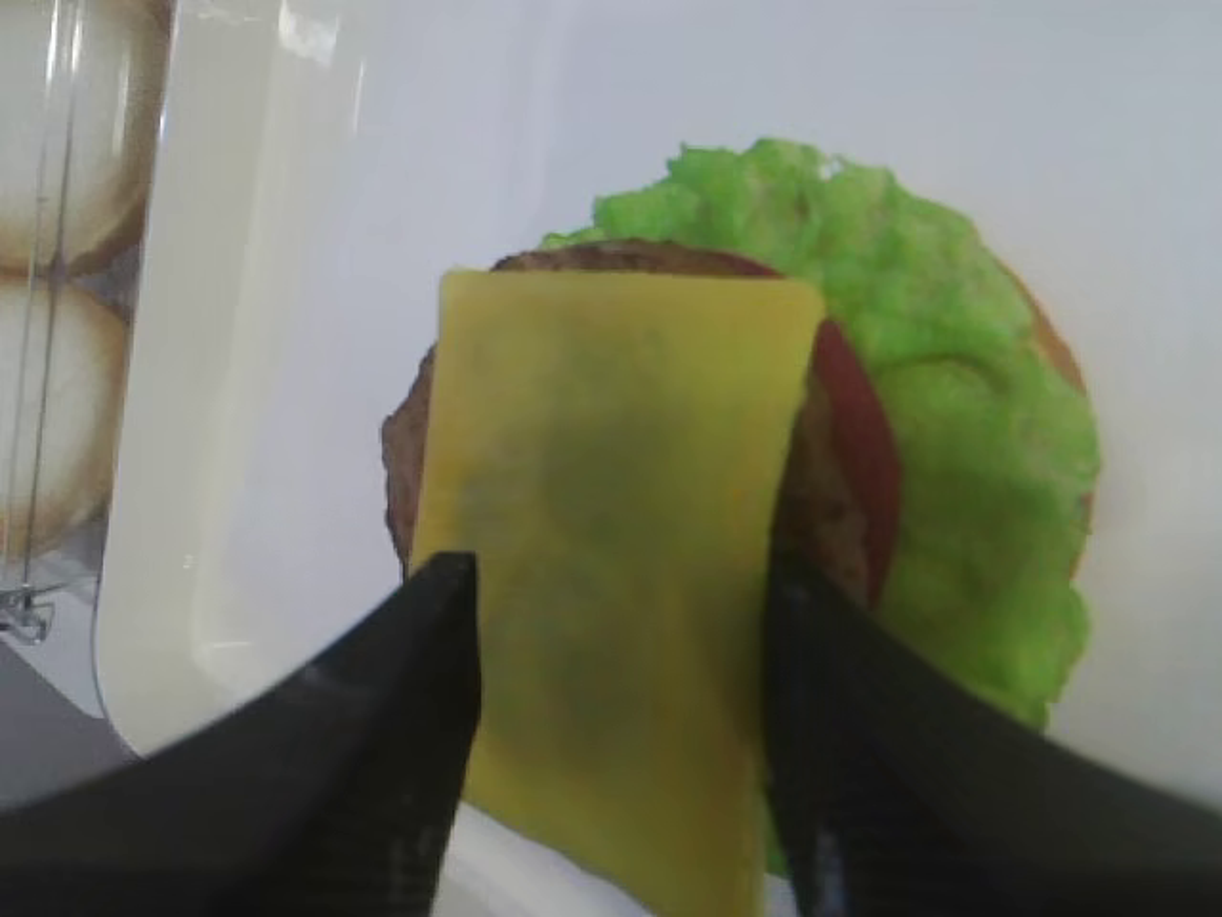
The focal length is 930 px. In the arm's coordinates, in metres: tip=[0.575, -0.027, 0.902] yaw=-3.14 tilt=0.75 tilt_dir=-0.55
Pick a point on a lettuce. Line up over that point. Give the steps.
Lettuce: pixel (938, 459)
Where the gripper would land: (634, 615)
Gap right in the picture ≈ 0.029 m
Gap up in the picture ≈ 0.021 m
Picture right, in the arm's axes = (cos(yaw), sin(yaw)) = (cos(-3.14), sin(-3.14)) = (-1.000, -0.002)
Picture up, in the arm's axes = (-sin(yaw), cos(yaw)) = (0.002, -1.000)
Move = gap right * picture right + gap up * picture up = 0.029 * (-1.000, -0.002) + 0.021 * (0.002, -1.000) = (-0.029, -0.021) m
Goal = tip + move = (0.575, -0.027) + (-0.029, -0.021) = (0.546, -0.048) m
Distance to move = sqrt((-0.029)^2 + (-0.021)^2) = 0.036 m
Lined up already (within 0.02 m)? 0.036 >= 0.02, so no
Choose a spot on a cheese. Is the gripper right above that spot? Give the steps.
Cheese: pixel (600, 574)
Where the gripper would land: (634, 615)
Gap right in the picture ≈ -0.005 m
Gap up in the picture ≈ 0.005 m
Picture right, in the arm's axes = (cos(yaw), sin(yaw)) = (cos(-3.14), sin(-3.14)) = (-1.000, -0.002)
Picture up, in the arm's axes = (-sin(yaw), cos(yaw)) = (0.002, -1.000)
Move = gap right * picture right + gap up * picture up = -0.005 * (-1.000, -0.002) + 0.005 * (0.002, -1.000) = (0.005, -0.005) m
Goal = tip + move = (0.575, -0.027) + (0.005, -0.005) = (0.580, -0.032) m
Distance to move = sqrt(0.005^2 + (-0.005)^2) = 0.007 m
Lined up (within 0.02 m)? 0.007 < 0.02, so yes
